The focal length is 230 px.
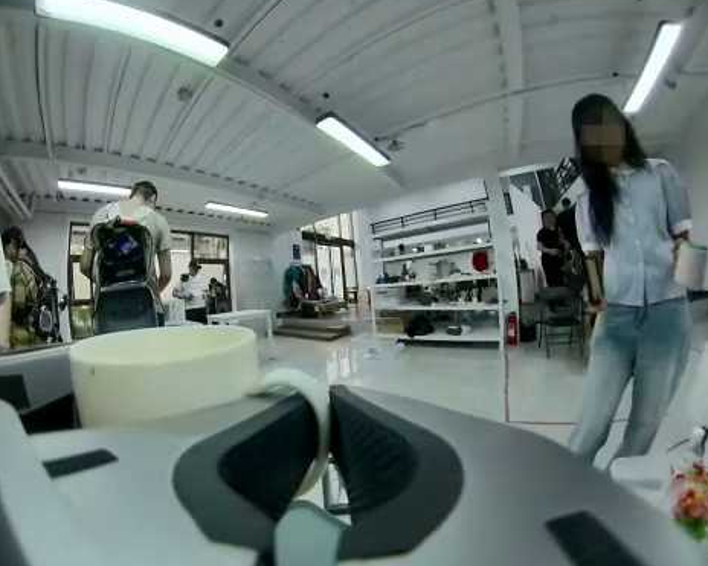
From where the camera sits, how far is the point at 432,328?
12.853 feet

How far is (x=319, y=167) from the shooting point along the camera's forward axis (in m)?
3.350

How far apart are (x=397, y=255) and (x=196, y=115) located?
11.609 ft

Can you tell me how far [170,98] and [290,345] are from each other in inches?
168.38

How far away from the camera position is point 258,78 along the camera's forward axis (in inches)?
57.31

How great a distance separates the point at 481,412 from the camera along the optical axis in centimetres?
167.7

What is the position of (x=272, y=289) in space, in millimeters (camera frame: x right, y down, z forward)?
(-2197, 179, 5954)

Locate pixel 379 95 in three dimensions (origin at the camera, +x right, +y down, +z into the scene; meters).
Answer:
(0.322, -1.923, 1.981)

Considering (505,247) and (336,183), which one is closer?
(505,247)

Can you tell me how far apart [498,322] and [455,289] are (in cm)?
95.7

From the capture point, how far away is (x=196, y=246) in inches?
180.53

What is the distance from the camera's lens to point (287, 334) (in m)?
5.344

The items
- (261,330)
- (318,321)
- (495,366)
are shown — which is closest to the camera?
(495,366)

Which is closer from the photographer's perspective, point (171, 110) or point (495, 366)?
point (171, 110)

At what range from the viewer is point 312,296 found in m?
6.414

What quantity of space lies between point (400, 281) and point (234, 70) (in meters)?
3.620

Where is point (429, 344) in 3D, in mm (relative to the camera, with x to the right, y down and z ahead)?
(1282, 1025, 3824)

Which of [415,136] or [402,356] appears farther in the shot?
[402,356]

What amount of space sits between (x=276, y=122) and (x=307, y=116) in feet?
1.588

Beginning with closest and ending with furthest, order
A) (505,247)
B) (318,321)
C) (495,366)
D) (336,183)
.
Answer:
(495,366) < (505,247) < (336,183) < (318,321)

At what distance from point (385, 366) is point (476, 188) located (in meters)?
6.971

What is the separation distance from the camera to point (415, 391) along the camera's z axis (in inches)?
88.25

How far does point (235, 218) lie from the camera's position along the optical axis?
5123 millimetres
